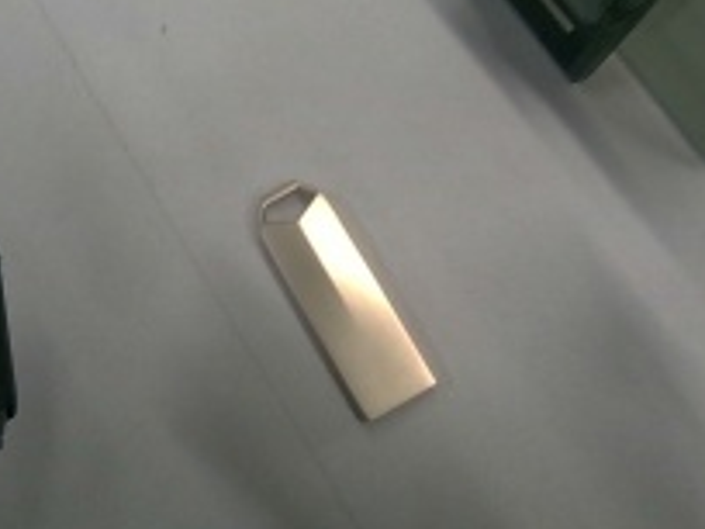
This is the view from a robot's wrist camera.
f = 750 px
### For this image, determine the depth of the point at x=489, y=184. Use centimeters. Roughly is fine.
12 cm.

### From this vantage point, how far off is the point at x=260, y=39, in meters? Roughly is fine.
0.13 m.

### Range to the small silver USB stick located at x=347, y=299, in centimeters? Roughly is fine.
Maybe 12 cm.

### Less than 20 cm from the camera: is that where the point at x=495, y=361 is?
yes

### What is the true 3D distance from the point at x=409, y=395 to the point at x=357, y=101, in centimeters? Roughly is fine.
5 cm or so.

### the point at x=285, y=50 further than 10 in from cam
no

